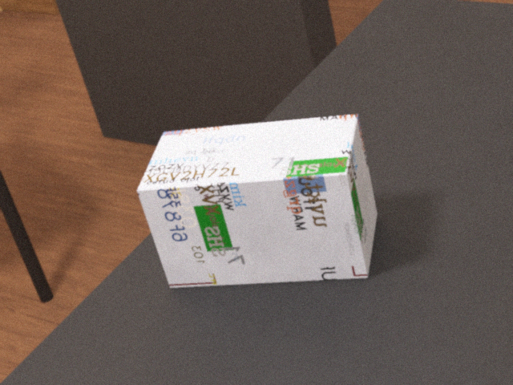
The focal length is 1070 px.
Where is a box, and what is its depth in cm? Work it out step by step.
Pixel: (261, 203)
Edges: (146, 216), (372, 194)
Size in the image = sqrt((372 - 146)^2 + (216 - 194)^2) = 227 px
True size ≈ 13.9 cm
Distance = focal length * true size / size in the image = 1070 * 13.9 / 227 = 65.5 cm
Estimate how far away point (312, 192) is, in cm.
59.4
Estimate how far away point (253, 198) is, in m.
0.604
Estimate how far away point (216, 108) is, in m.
2.350
